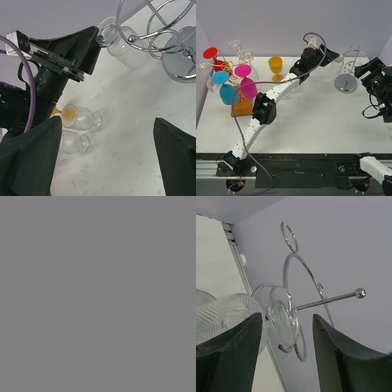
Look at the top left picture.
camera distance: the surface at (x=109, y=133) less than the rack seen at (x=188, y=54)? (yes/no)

No.

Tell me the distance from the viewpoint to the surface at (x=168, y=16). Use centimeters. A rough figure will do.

The depth is 57 centimeters.

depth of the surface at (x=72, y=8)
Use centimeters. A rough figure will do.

Its depth is about 60 centimeters.

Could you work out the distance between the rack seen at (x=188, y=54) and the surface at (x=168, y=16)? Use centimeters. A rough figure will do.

Around 16 centimeters, point to point.

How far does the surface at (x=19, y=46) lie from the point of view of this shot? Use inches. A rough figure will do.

14 inches from the camera.

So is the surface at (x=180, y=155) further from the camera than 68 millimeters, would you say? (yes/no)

Yes.

